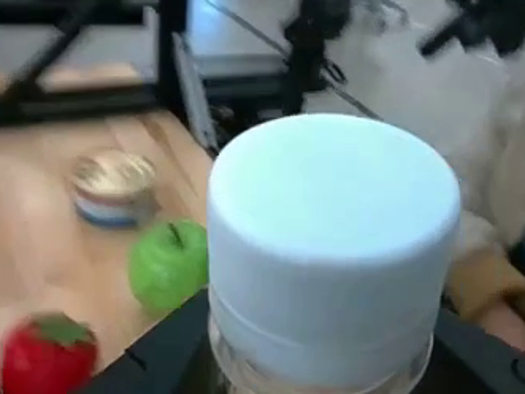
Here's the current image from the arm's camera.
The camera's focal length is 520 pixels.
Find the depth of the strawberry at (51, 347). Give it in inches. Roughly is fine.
13 in.

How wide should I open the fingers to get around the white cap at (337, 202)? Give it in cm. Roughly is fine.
3 cm.

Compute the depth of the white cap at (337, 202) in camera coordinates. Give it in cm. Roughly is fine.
7 cm.

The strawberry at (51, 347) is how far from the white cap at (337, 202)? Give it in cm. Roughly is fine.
30 cm.

